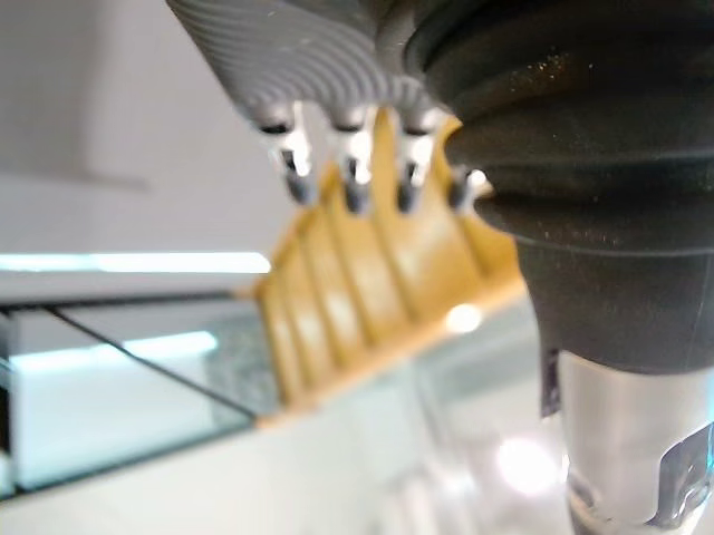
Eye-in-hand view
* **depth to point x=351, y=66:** 8.6 centimetres
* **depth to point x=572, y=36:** 4.7 centimetres
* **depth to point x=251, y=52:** 8.2 centimetres
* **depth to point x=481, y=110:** 6.2 centimetres
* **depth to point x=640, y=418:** 6.6 centimetres
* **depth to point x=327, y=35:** 7.6 centimetres
